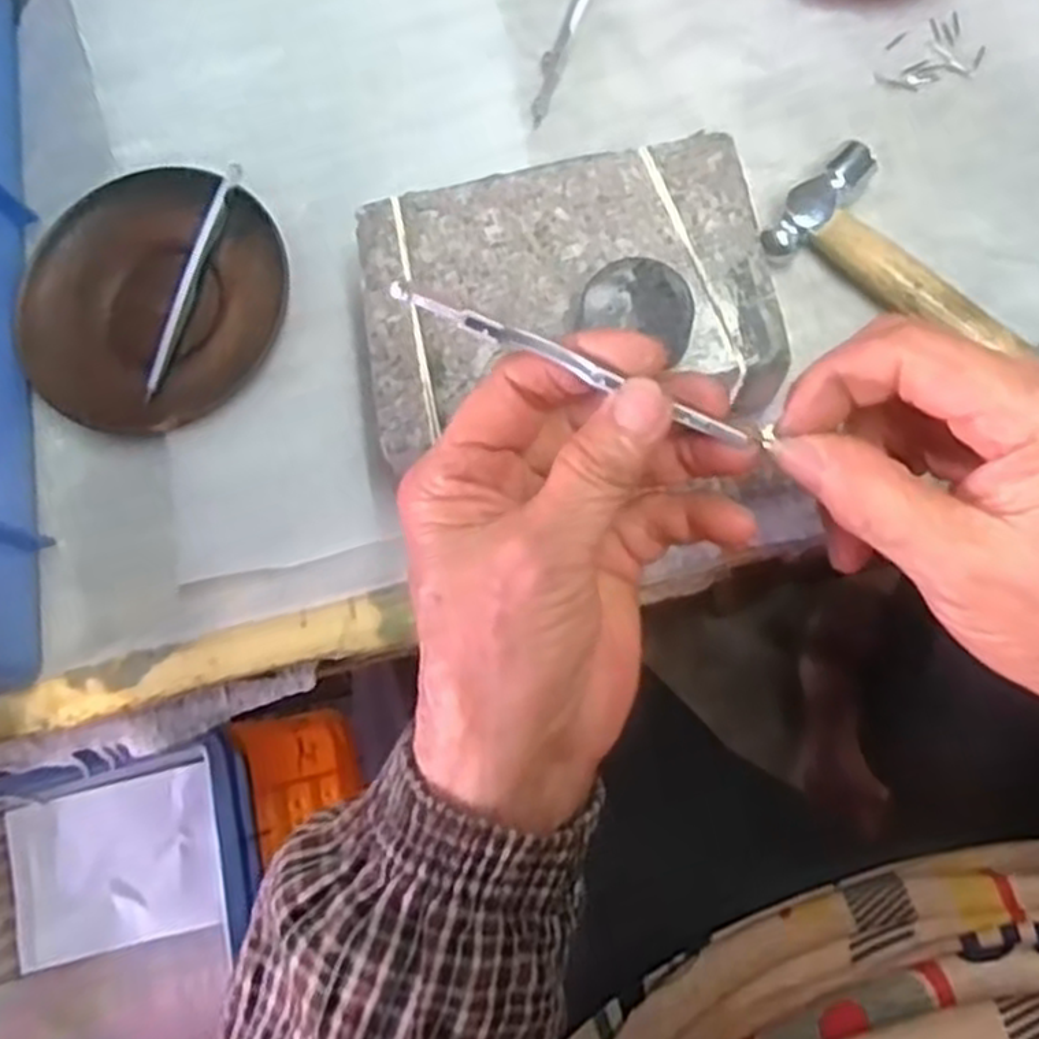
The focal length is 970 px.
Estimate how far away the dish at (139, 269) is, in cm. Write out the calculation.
Endpoints: (18, 300), (289, 300)
Real size ~ 11.3 cm
Size in the image = 289 - 18 = 271 px
Distance from the camera = focal length * real size / size in the image = 970 * 11.3 / 271 = 40.4 cm
